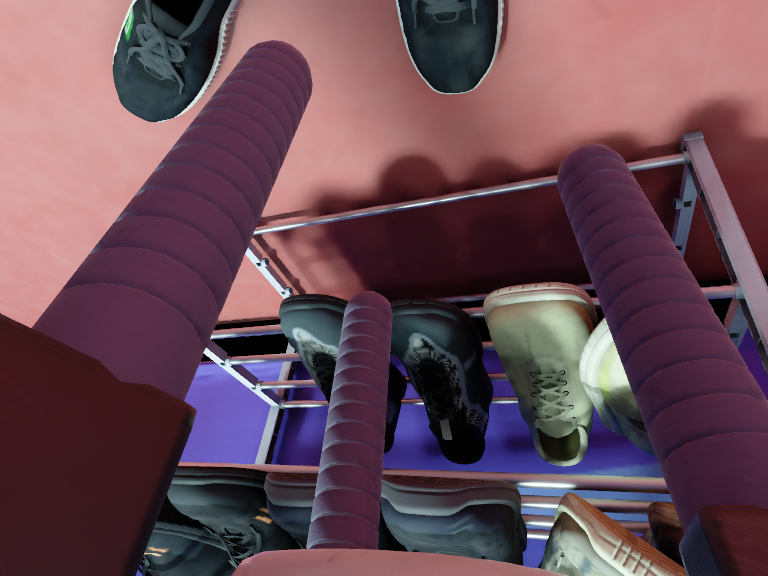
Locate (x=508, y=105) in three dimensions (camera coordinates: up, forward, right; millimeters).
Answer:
(227, 581, 155)

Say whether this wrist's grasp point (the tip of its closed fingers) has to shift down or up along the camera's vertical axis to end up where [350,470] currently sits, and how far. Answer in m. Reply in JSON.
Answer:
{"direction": "down", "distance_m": 0.074}

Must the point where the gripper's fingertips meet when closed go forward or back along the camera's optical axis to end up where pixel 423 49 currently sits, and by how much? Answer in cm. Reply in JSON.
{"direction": "forward", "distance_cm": 34.9}

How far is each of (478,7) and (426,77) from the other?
9.0cm

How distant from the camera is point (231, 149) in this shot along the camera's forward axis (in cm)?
7.2

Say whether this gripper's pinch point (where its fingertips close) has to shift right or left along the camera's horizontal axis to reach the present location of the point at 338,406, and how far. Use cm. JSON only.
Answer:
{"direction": "left", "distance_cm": 2.1}

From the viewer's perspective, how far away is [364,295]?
16.0 cm

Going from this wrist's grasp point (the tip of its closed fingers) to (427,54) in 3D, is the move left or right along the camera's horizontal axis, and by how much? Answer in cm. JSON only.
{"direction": "right", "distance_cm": 3.7}

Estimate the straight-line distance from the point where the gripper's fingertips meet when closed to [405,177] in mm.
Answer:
574

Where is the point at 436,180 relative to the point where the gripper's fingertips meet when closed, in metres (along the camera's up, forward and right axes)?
(0.130, 0.554, 0.069)

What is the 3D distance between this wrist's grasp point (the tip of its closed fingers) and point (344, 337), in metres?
0.051

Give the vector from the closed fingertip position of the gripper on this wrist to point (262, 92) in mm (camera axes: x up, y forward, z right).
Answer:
(7, -52, -31)

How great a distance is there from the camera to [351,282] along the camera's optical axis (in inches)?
36.54

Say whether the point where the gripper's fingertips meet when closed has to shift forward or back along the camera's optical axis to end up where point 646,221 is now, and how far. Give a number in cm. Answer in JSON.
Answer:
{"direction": "back", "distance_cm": 4.3}

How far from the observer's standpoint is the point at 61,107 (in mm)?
670

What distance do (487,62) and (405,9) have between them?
0.101 metres

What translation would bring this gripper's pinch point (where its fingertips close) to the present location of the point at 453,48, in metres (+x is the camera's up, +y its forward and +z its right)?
(0.217, 0.342, 0.063)

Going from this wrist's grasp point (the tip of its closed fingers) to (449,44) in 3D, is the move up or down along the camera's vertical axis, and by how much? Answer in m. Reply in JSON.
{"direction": "up", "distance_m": 0.220}

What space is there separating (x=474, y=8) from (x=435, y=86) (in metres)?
0.092

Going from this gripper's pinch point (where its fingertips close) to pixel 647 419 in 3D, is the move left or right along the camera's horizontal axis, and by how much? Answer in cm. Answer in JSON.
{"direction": "right", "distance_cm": 3.3}
